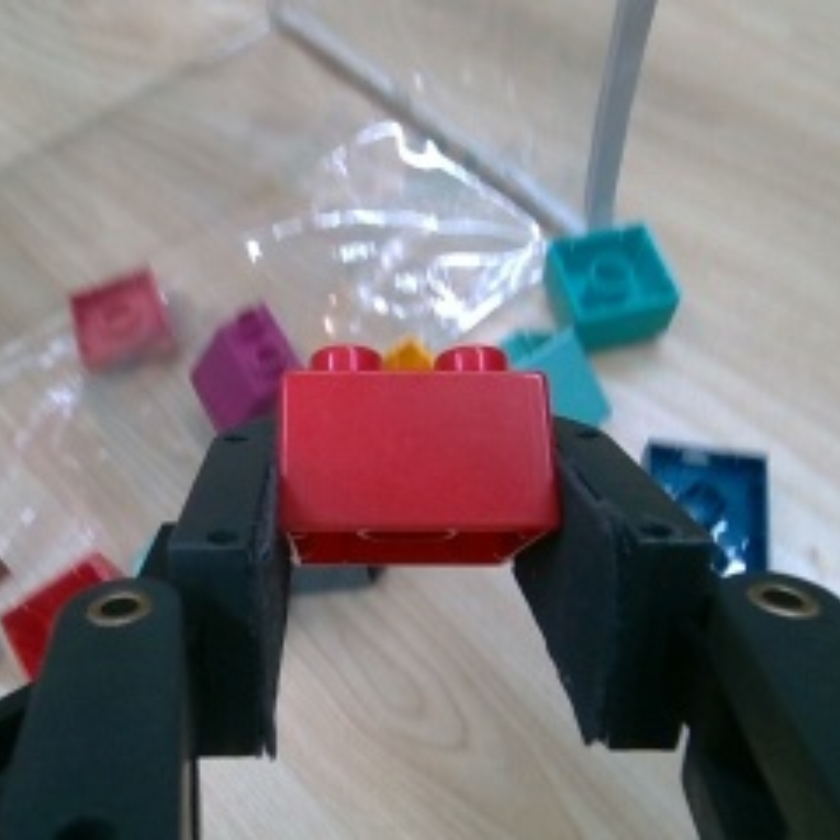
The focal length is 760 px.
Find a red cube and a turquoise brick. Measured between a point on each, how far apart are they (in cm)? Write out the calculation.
Red cube: at (414, 446), depth ~ 9.1 cm
Turquoise brick: at (610, 281), depth ~ 24.1 cm
Gap across the image ~ 9.1 cm
Depth gap = 24.1 - 9.1 = 15.0 cm
Total distance = sqrt(gap across the image**2 + depth gap**2) = sqrt(9.1**2 + 15.0**2) = 17.5 cm
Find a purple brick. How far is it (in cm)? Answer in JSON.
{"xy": [250, 355], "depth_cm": 22.3}
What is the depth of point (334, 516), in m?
0.09
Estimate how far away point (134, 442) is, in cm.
25.3
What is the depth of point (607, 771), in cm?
18.8
